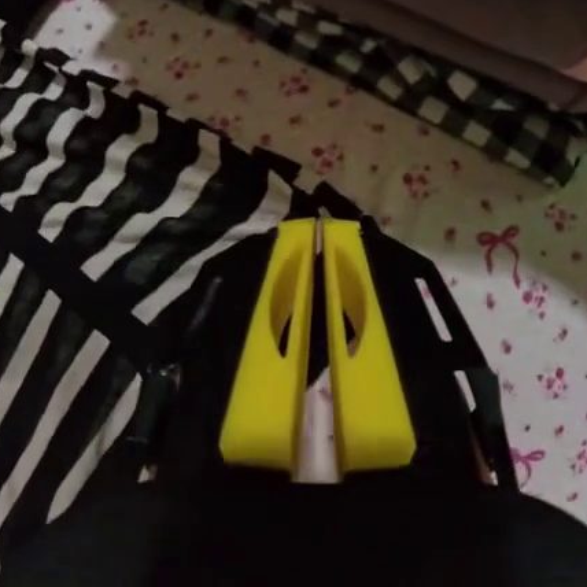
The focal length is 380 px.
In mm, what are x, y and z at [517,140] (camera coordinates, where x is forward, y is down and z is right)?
(139, -63, 98)

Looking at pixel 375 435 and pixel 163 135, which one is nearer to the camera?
pixel 375 435

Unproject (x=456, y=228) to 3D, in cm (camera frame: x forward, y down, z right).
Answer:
(15.3, -2.6, 6.9)

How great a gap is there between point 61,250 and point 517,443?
22.0 centimetres

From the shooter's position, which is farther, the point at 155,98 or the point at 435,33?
the point at 155,98

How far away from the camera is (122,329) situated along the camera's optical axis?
155 millimetres

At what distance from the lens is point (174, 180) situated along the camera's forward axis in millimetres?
160

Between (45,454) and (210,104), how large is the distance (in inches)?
7.12

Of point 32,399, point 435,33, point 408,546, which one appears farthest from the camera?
point 32,399

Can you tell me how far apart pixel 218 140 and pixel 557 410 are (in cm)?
19.3

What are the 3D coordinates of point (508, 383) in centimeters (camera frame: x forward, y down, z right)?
(14.9, 4.1, 9.1)

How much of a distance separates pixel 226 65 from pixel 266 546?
18.6cm

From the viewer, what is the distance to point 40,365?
0.156 meters

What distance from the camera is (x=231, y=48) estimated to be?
163mm

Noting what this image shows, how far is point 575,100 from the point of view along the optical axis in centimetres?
11.0

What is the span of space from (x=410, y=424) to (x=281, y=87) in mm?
153

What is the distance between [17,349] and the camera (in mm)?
157

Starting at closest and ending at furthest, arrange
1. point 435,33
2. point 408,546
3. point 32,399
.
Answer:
1. point 408,546
2. point 435,33
3. point 32,399

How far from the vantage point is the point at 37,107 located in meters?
0.162

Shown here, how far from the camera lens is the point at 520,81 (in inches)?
4.53

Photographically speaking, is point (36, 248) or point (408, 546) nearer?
point (408, 546)

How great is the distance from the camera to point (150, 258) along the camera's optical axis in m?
0.158

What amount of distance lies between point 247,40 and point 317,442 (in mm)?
188
